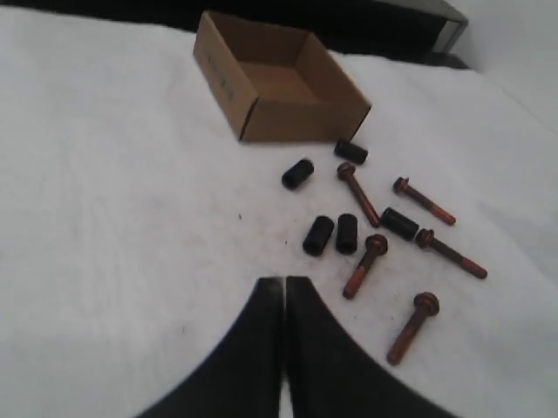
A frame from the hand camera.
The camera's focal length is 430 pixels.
**Question:** Is the surface at [120, 91] farther from the camera than the surface at [509, 337]? (yes/no)
**Answer:** Yes

**Question:** Is the surface at [477, 255] farther from the camera than the surface at [8, 193]? (yes/no)
**Answer:** Yes

**Question:** Is the surface at [233, 67] farther from the camera than the surface at [49, 401]? (yes/no)
**Answer:** Yes

**Question:** I'd like to know the distance between the surface at [509, 337] and the surface at [233, 67]. A rough figure will do.
**Answer:** About 0.33 m

**Question:** What depth does the camera see the surface at [128, 22] at? A rough figure will do.
**Answer:** About 0.52 m

